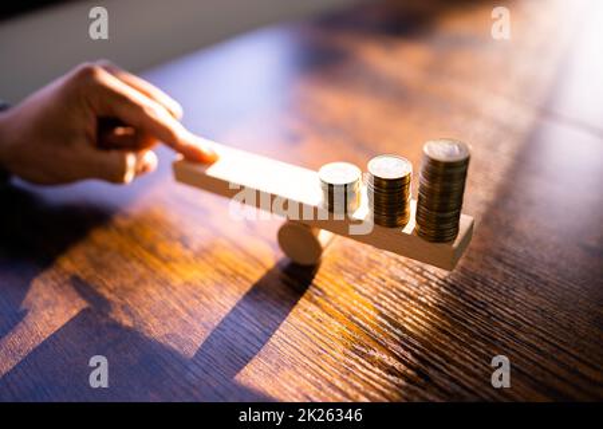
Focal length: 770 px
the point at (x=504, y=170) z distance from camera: 49.3 cm
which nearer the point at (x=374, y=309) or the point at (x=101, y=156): The point at (x=374, y=309)
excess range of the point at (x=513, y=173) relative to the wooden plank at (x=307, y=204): 8.3 cm
